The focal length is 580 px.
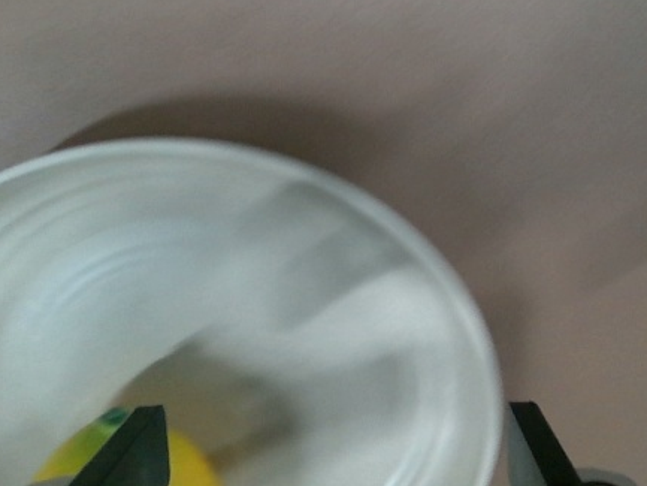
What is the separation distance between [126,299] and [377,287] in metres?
0.082

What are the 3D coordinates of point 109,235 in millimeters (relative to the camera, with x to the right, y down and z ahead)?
(-66, -3, 187)

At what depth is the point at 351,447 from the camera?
8.58 inches

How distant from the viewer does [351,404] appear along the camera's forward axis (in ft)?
0.692

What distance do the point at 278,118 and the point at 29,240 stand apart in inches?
3.34

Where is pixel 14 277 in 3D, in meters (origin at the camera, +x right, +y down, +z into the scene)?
(-0.097, 0.010, 0.191)

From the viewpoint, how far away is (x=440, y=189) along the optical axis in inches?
7.36

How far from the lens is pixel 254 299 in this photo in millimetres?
196

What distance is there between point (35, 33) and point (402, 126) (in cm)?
11.1

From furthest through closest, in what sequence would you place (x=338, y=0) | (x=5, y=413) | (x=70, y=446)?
(x=5, y=413)
(x=70, y=446)
(x=338, y=0)

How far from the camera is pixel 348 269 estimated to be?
190mm

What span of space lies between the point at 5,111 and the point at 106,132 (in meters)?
0.030

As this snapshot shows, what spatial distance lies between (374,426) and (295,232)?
0.081 meters

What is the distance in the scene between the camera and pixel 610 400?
0.220 metres

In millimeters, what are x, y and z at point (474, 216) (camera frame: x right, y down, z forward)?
(51, -9, 191)

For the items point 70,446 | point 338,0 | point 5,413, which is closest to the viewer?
point 338,0

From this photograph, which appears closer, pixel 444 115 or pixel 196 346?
pixel 444 115

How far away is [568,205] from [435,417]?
0.288ft

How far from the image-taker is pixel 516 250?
0.641 feet

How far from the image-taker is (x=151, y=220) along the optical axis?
0.605ft

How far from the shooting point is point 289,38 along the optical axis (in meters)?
0.169

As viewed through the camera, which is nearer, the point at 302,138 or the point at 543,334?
the point at 302,138
